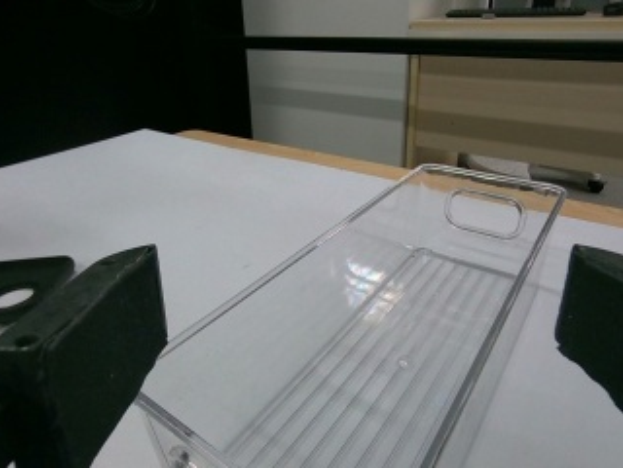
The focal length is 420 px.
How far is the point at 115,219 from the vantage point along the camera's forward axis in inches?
16.65

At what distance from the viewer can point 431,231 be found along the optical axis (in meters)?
0.333

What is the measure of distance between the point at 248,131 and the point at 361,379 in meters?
1.549

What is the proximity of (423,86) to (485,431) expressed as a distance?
1.448 m

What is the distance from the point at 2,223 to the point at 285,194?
282 millimetres

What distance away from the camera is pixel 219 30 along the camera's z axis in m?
1.534

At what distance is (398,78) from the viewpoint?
58.60 inches

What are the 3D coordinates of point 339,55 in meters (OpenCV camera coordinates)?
(0.107, -0.667, 1.577)

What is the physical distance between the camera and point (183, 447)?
0.132m

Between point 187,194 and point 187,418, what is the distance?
33.6cm

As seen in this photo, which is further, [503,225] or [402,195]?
[503,225]

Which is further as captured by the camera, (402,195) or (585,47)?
(585,47)

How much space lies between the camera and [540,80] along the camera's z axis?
49.24 inches

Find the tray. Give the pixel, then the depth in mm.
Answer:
[378,342], 252 mm

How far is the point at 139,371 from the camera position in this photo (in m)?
0.083

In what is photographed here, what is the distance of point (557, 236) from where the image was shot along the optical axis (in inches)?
13.91

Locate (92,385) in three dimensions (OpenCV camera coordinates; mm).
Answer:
(-35, 24, 68)

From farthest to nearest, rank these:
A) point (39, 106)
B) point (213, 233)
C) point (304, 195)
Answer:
1. point (39, 106)
2. point (304, 195)
3. point (213, 233)
